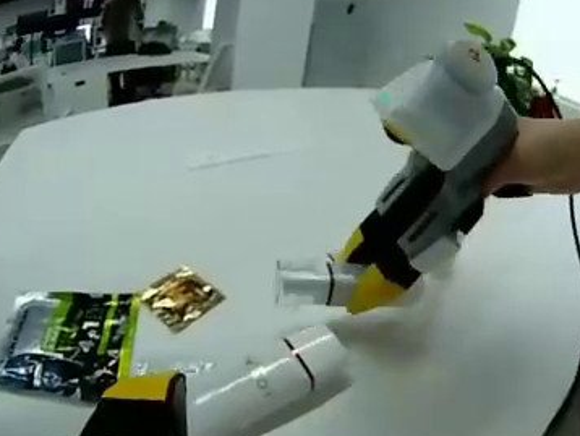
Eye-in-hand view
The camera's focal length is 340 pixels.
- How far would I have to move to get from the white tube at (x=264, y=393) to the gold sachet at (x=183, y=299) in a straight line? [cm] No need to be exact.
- Estimated: 14 cm.
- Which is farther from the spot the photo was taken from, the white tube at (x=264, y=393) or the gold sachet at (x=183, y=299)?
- It's the gold sachet.
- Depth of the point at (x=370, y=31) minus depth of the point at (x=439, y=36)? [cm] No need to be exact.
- About 59 cm.
